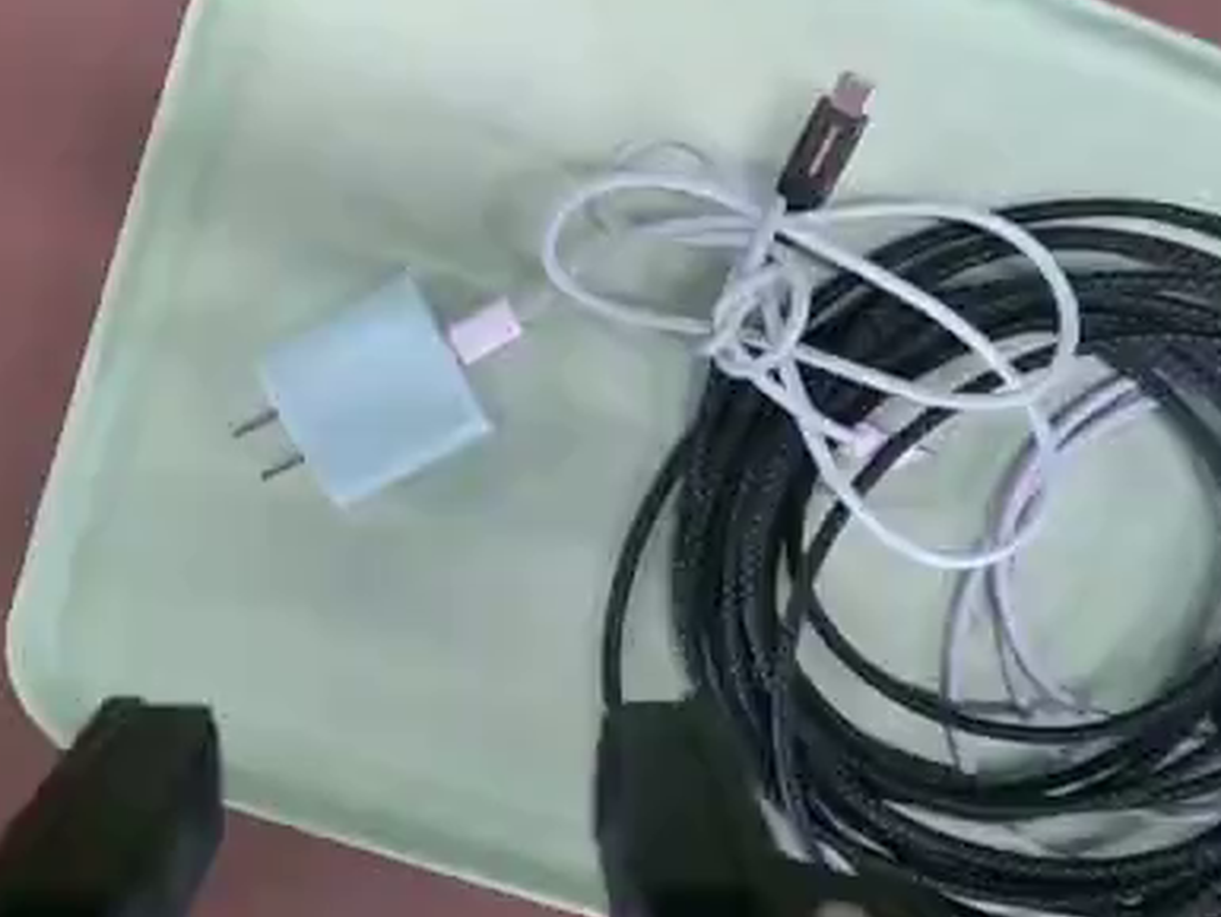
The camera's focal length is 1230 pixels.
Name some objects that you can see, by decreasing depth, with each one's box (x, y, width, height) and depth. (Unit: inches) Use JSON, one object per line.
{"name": "white charger adapter", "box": [235, 273, 288, 235], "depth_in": 12.0}
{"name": "white cable", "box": [542, 168, 536, 403], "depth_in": 12.0}

